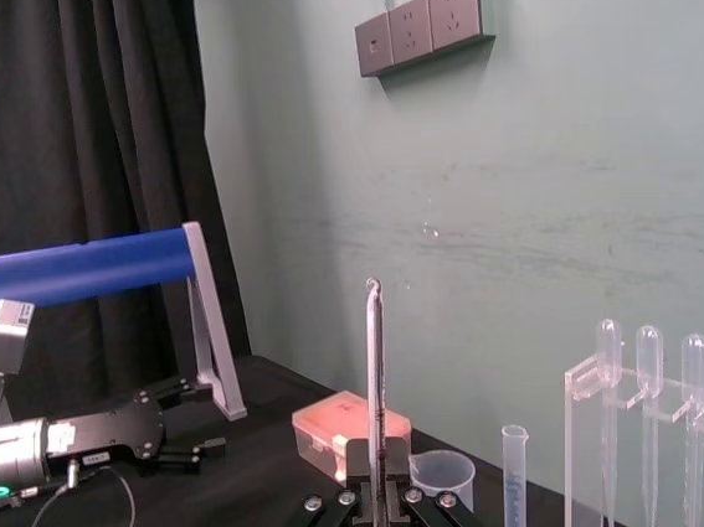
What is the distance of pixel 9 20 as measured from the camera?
3.536 feet

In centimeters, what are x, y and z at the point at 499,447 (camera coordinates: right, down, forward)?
(26.4, 32.9, 86.6)

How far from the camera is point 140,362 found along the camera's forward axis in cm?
111.9

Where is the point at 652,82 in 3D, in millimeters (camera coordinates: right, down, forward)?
(347, -209, 570)

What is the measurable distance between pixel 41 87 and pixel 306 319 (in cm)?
81.8

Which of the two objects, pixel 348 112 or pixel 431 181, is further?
pixel 348 112

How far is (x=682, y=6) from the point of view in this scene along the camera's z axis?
0.54 metres

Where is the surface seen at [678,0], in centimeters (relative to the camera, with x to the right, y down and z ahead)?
(35.3, -28.4, 53.6)

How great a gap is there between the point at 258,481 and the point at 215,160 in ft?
3.89

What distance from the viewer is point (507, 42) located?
700 mm

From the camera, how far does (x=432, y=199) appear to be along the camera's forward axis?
2.850 feet

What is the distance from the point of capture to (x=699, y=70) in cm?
53.3

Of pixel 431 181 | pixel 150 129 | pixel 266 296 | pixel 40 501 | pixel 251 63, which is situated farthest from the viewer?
pixel 266 296

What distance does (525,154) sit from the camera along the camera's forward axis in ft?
2.33

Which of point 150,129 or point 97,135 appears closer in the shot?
point 150,129

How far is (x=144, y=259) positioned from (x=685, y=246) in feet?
2.20

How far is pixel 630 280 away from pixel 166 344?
984mm

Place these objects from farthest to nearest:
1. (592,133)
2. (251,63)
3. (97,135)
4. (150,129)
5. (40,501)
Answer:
(251,63)
(97,135)
(150,129)
(592,133)
(40,501)

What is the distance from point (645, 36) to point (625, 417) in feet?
1.60

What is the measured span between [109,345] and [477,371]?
81.0 cm

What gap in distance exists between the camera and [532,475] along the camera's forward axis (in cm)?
82.2

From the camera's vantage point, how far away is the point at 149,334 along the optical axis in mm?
1136
